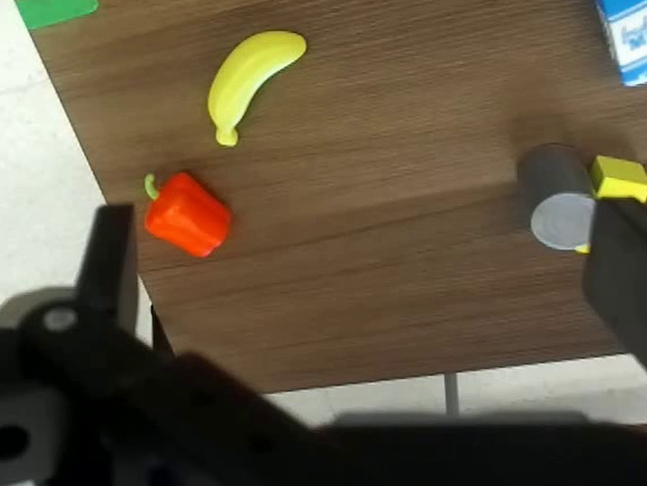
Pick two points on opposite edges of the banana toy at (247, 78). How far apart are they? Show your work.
Actual size ~ 8.0 cm
Endpoints: (212, 125), (283, 31)
Size in the image = sqrt((283 - 212)**2 + (125 - 31)**2) = 118 px
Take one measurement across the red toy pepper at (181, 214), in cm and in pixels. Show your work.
Actual size ~ 4.9 cm
Endpoints: (168, 242), (198, 183)
Size in the image = sqrt((198 - 168)**2 + (242 - 183)**2) = 66 px
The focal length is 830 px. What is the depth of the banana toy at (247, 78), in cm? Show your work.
Distance from the camera = focal length * actual size / size in the image = 830 * 8.0 / 118 = 56.3 cm
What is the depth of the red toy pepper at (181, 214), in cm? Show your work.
Distance from the camera = focal length * actual size / size in the image = 830 * 4.9 / 66 = 61.6 cm
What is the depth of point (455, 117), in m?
0.577
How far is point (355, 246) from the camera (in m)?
0.643
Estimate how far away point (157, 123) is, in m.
0.626
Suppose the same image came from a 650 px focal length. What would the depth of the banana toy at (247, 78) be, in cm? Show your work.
Distance from the camera = focal length * actual size / size in the image = 650 * 8.0 / 118 = 44.1 cm
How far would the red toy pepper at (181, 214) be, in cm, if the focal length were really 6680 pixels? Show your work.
Distance from the camera = focal length * actual size / size in the image = 6680 * 4.9 / 66 = 495.9 cm
